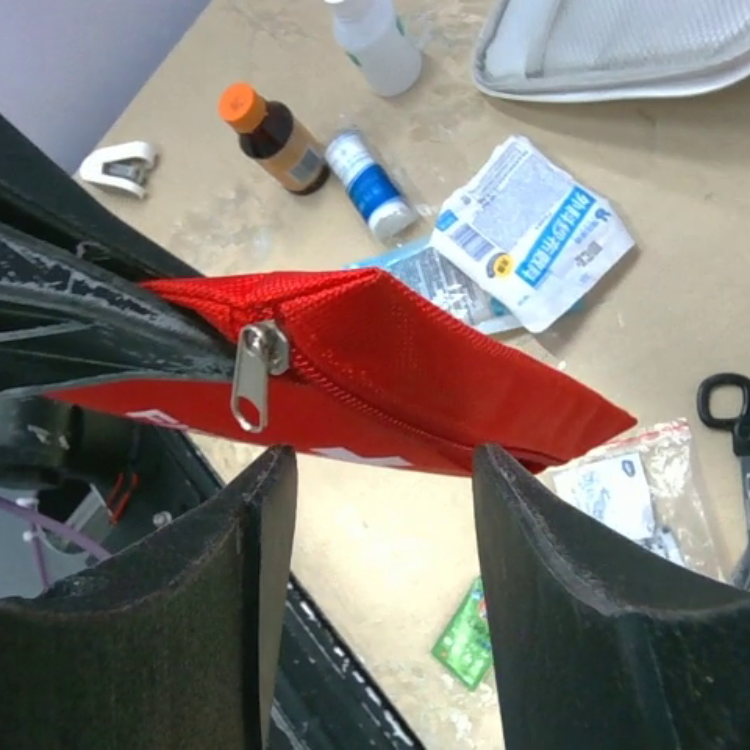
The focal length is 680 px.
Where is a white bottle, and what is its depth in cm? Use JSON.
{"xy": [385, 55], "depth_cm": 47.8}
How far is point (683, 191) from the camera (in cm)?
42.3
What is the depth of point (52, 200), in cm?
12.2
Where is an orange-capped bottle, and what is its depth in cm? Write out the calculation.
Pixel: (278, 141)
Edge pixels: (223, 94), (325, 180)
Size in the image = √((325 − 223)² + (180 − 94)²) = 133 px
True size ≈ 9.8 cm
Depth = focal length × true size / size in the image = 680 × 9.8 / 133 = 50.1 cm
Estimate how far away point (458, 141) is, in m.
0.492
